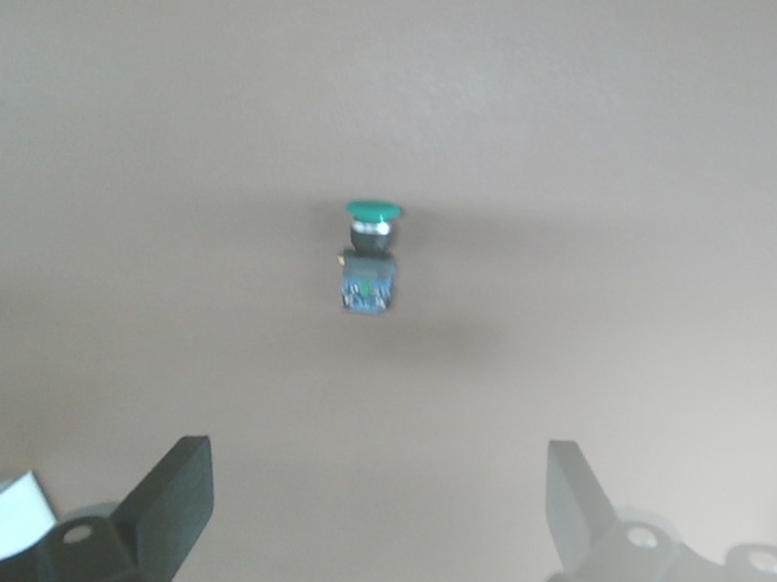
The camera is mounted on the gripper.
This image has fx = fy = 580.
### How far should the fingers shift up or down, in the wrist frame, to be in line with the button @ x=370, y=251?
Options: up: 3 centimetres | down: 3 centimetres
up: 3 centimetres

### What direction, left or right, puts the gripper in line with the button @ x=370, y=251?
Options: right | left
left

